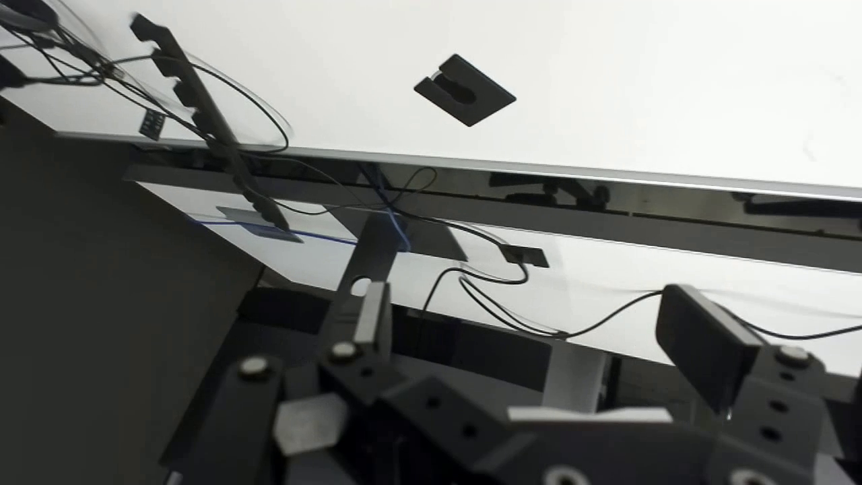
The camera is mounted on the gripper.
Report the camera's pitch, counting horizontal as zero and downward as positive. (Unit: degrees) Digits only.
21

